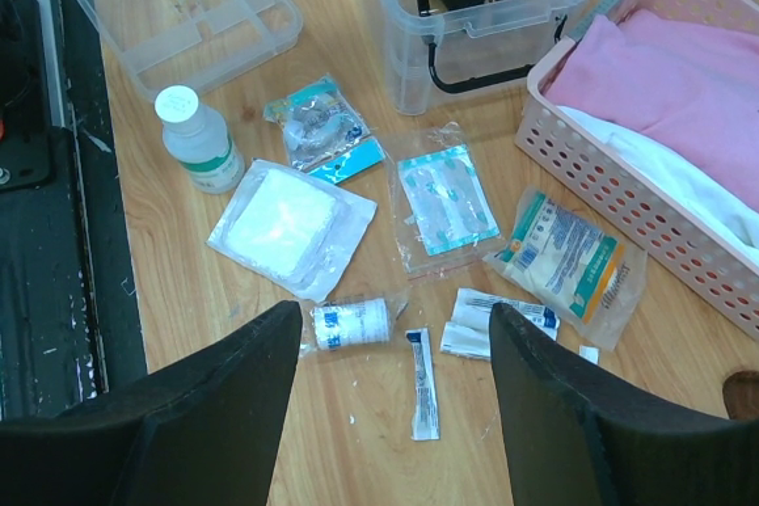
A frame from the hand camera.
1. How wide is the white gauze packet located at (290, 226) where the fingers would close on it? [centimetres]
10.9
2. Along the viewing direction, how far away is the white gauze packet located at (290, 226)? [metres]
0.406
